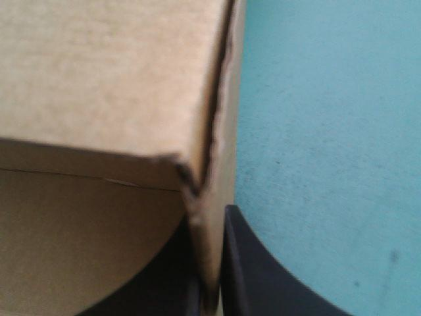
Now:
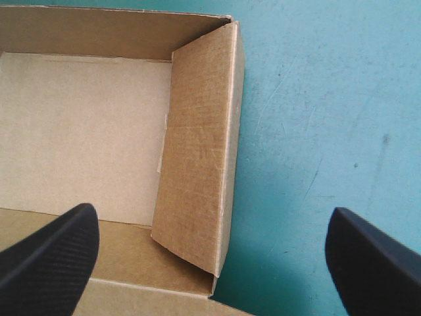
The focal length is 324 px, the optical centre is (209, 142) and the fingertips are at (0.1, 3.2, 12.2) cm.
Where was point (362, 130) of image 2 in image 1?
[367, 241]
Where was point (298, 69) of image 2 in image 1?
[299, 160]
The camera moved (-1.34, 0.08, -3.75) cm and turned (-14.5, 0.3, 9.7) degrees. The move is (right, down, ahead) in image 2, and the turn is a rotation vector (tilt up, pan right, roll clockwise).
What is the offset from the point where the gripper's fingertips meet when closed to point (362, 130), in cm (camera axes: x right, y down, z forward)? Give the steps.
Same point in image 1: (367, 241)
Lens distortion: small
With the camera's turn undone = (367, 241) rotated by (14.5, -0.3, -9.7) degrees = (367, 130)
Disparity in x = 367 - 362 = 5 px, too small to triangulate
Depth ≈ 31.7 cm
Right of the camera ≈ 14.8 cm
Down from the camera ≈ -1.2 cm
From the fingertips = (right, down, depth) - fingertips = (14.8, -1.2, 31.7) - (0.1, 3.2, 12.2) = (14.7, -4.4, 19.5) cm
Would closing now pinch that exact spot? no
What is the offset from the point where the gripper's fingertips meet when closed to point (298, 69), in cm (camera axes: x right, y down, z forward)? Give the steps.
Same point in image 1: (299, 160)
Lens distortion: small
With the camera's turn undone = (299, 160) rotated by (14.5, -0.3, -9.7) degrees = (294, 62)
Disparity in y = 62 - 69 = -7 px, too small to triangulate
Depth ≈ 33.2 cm
Right of the camera = (x - centre x) · depth / focal length = (298 - 209) · 33.2 / 324 = 9.1 cm
Down from the camera = (y - centre y) · depth / focal length = (69 - 142) · 33.2 / 324 = -7.5 cm
From the fingertips = (right, down, depth) - fingertips = (9.1, -7.5, 33.2) - (0.1, 3.2, 12.2) = (9.0, -10.7, 21.0) cm
Would closing now pinch that exact spot? no
